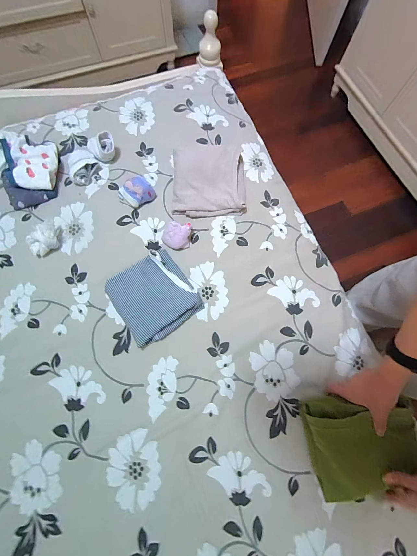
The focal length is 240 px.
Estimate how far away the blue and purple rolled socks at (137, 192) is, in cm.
64.4
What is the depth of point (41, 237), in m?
0.579
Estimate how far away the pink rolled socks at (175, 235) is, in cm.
62.4
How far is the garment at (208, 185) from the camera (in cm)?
65.2
